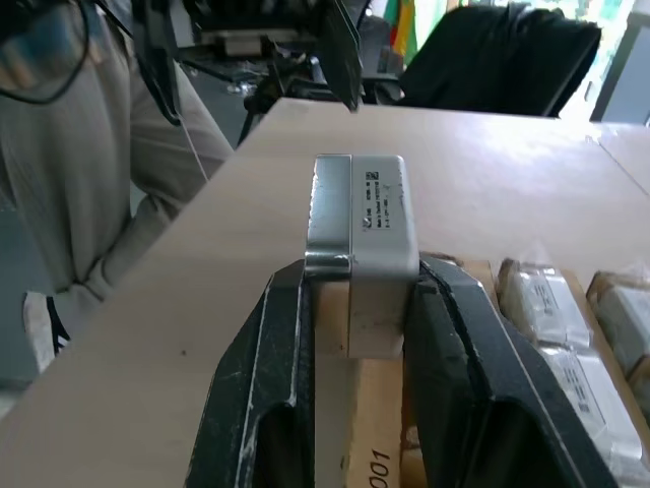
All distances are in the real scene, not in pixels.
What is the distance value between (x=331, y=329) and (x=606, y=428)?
9.7 centimetres

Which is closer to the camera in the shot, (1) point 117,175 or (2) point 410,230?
(2) point 410,230

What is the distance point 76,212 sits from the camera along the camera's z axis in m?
0.680

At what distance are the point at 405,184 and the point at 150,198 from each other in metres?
0.809

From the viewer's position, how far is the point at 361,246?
0.263ft

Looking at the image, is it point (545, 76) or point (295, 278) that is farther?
point (545, 76)

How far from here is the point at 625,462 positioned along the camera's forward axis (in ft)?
0.374

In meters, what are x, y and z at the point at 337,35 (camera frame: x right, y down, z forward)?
(0.008, -0.095, 0.184)

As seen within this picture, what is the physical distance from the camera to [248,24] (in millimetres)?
202

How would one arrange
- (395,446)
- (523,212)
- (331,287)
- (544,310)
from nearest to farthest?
1. (331,287)
2. (395,446)
3. (544,310)
4. (523,212)

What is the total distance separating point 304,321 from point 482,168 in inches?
15.09

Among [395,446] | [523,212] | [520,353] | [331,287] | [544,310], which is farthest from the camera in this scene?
[523,212]

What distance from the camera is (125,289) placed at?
0.807 ft

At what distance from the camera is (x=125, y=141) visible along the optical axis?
69.4 cm

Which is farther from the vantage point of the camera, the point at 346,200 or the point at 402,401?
the point at 402,401

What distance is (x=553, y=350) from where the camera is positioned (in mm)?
148

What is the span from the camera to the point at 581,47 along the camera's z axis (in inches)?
31.07

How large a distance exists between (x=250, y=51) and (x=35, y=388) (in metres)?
0.200

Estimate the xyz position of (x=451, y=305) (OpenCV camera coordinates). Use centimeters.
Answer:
(2.4, 1.2, 7.5)

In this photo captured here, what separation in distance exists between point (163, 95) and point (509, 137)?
0.428 metres

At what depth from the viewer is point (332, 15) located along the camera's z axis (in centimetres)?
19.3

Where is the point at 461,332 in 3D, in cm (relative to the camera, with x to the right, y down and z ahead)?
(2.3, 1.5, 6.6)

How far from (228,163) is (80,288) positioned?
544 millimetres
